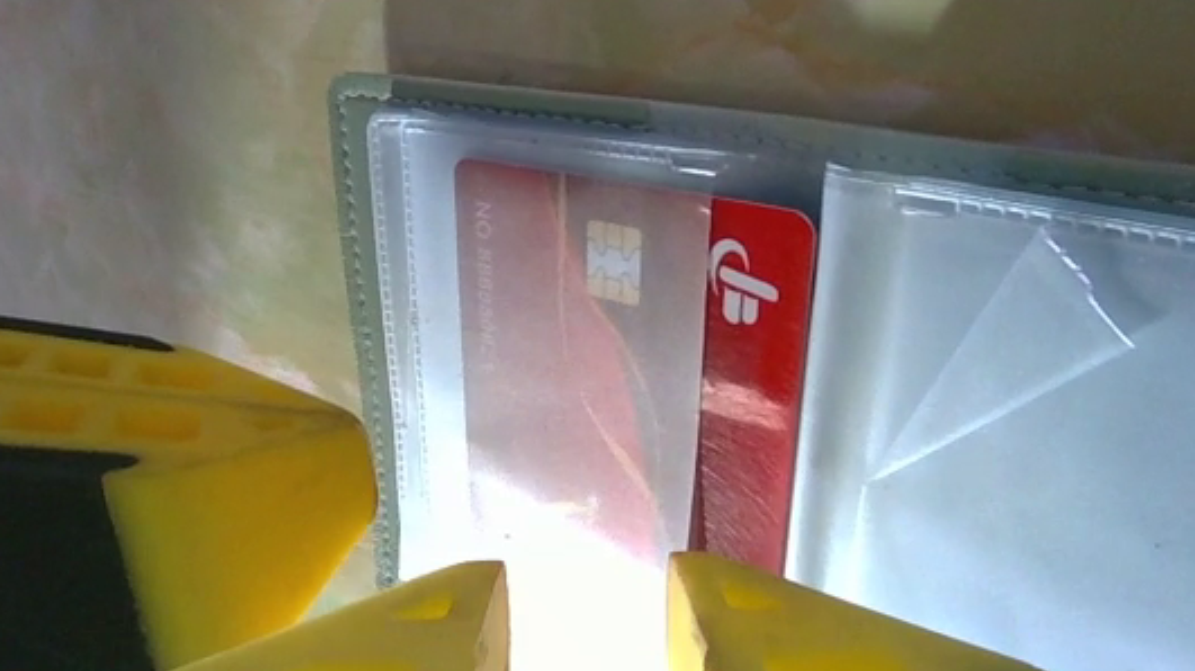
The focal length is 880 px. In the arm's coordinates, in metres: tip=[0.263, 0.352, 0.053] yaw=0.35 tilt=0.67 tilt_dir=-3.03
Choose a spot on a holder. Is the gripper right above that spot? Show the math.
Holder: pixel (358, 278)
Going straight down, the gripper lands at: (723, 480)
Offset right in the picture ≈ -0.074 m
Offset up in the picture ≈ 0.014 m
Picture right, in the arm's axes = (cos(yaw), sin(yaw)) = (cos(0.35), sin(0.35)) = (0.939, 0.343)
Picture up, in the arm's axes = (-sin(yaw), cos(yaw)) = (-0.343, 0.939)
Move = offset right × picture right + offset up × picture up = -0.074 × (0.939, 0.343) + 0.014 × (-0.343, 0.939) = (-0.074, -0.012) m
Goal = tip + move = (0.263, 0.352) + (-0.074, -0.012) = (0.189, 0.340) m
Length of the move = √((-0.074)² + (-0.012)²) = 0.075 m
Lined up (within 0.02 m)? 0.075 ≥ 0.02, so no
